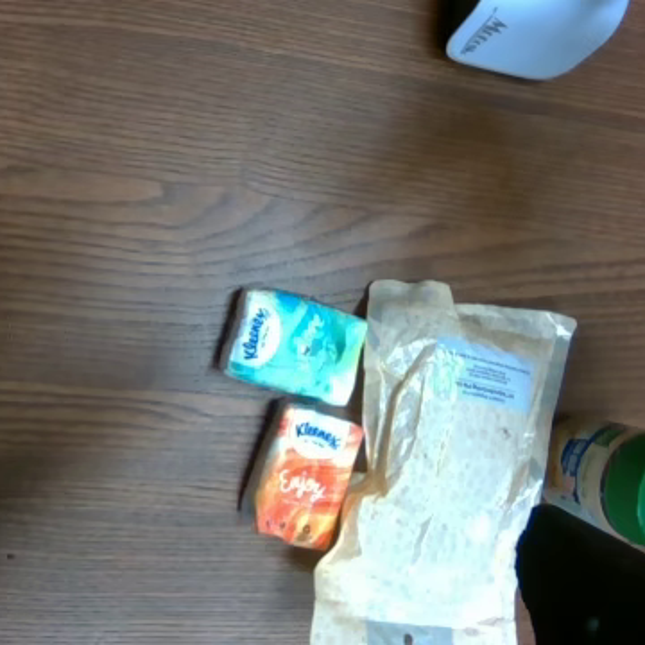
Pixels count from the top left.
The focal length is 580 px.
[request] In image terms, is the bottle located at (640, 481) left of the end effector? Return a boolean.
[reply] False
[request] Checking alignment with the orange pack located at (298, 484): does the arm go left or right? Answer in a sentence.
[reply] To line up with the orange pack located at (298, 484), the gripper must shift right.
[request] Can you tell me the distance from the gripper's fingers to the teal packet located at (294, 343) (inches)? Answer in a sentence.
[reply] The distance from the fingertips to the teal packet located at (294, 343) is 9 in.
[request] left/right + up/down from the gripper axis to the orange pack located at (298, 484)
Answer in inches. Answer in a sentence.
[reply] The sideways and vertical offset from the gripper's axis to the orange pack located at (298, 484) is 1 in right and 6 in down.
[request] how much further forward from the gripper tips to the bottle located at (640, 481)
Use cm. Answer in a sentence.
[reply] The approach-axis offset between the TCP and the bottle located at (640, 481) is 17 cm.
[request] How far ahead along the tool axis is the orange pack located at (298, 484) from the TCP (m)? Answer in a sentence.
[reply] Only counting the approach direction, the orange pack located at (298, 484) is forward of the fingertip plane by 0.19 m.
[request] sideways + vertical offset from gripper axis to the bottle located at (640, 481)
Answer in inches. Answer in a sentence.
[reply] Aligning the claw with the bottle located at (640, 481) in the gripper's own frame takes 9 in right and 6 in down.
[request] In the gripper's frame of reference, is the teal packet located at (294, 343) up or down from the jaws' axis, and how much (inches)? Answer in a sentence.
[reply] For the arm to point straight at the teal packet located at (294, 343), its up/down shift in the end effector's frame is 3 in down.
